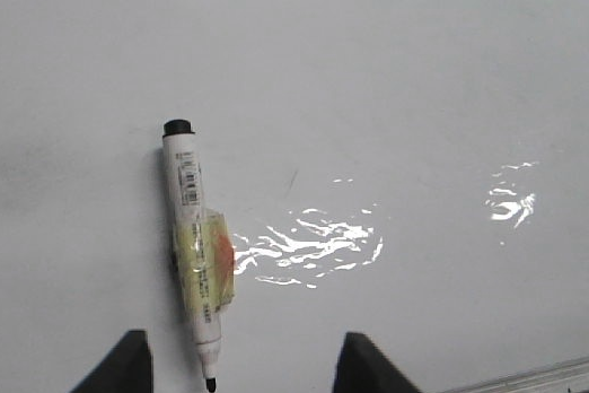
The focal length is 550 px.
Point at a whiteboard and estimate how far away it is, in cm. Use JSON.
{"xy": [428, 98], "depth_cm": 30.3}
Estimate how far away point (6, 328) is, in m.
0.269
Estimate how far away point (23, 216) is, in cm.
27.0
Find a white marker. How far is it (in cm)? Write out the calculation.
Position in the image: (193, 235)
Endpoints: (181, 120), (219, 349)
Size in pixels = sqrt((219 - 181)^2 + (349 - 120)^2) = 232 px
Actual size: about 10.9 cm
Distance = focal length * actual size / size in pixels = 550 * 10.9 / 232 = 25.8 cm
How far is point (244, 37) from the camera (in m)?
0.286
